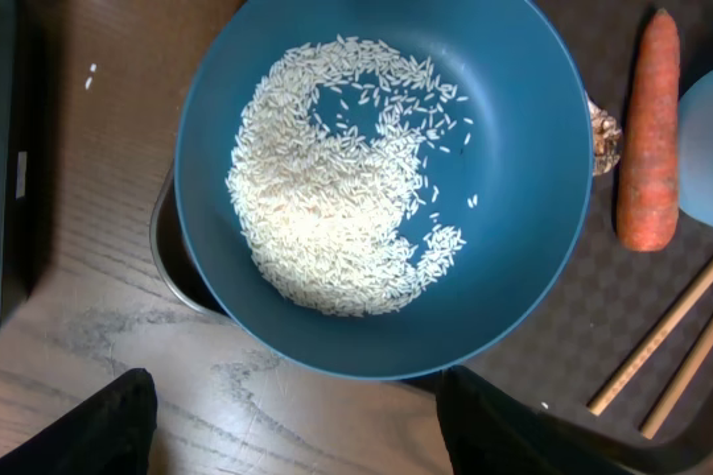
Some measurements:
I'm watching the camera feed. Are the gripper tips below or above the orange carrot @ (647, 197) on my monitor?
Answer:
below
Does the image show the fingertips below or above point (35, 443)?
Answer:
above
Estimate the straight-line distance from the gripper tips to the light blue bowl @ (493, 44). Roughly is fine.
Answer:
approximately 205 millimeters
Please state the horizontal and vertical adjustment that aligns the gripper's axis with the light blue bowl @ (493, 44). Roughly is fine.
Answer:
right: 99 millimeters, up: 66 millimeters
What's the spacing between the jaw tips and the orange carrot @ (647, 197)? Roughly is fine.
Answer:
approximately 263 millimeters
